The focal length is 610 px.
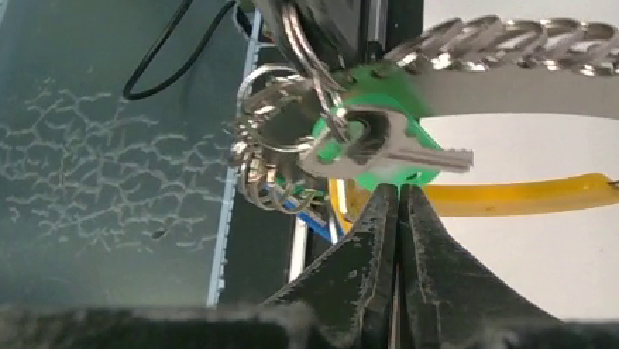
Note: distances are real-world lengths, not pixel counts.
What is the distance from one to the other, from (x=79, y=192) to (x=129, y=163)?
55mm

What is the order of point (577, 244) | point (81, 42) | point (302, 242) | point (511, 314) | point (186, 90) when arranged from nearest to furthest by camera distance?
point (511, 314) < point (577, 244) < point (302, 242) < point (186, 90) < point (81, 42)

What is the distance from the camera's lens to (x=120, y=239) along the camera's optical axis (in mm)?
568

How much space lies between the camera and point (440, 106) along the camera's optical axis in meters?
0.134

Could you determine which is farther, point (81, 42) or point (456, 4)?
point (81, 42)

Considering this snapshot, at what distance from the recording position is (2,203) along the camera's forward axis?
643 mm

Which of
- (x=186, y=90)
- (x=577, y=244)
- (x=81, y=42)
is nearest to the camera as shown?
(x=577, y=244)

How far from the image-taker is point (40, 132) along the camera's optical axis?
65.6 centimetres

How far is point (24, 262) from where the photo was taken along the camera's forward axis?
0.605 m

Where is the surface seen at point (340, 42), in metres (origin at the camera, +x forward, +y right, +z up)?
(0.127, 0.007, 0.028)

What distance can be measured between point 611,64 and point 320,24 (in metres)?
0.061

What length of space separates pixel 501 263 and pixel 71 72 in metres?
0.486

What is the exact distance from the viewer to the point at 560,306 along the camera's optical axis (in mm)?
401

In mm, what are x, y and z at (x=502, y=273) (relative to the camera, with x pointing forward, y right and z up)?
(424, 138, -71)

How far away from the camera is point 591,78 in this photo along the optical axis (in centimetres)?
12.0

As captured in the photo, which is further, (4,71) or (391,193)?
(4,71)

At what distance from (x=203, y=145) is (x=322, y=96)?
17.43 inches

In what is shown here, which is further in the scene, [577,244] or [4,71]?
[4,71]

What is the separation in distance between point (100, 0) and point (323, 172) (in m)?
0.623

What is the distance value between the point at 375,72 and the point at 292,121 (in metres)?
0.026

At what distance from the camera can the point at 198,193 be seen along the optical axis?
1.808 feet

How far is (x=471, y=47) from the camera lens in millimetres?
121

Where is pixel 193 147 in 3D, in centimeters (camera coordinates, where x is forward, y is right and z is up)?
(57.0, -10.1, 2.6)
